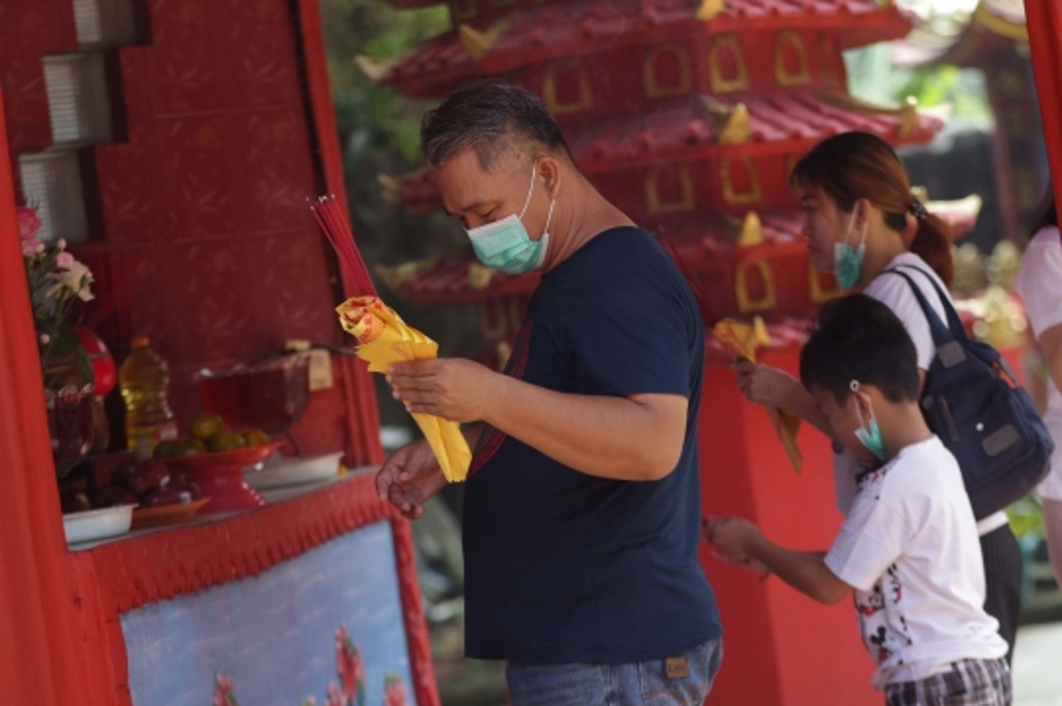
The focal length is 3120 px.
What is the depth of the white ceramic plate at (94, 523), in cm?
494.5
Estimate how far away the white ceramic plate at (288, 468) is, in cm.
730.9
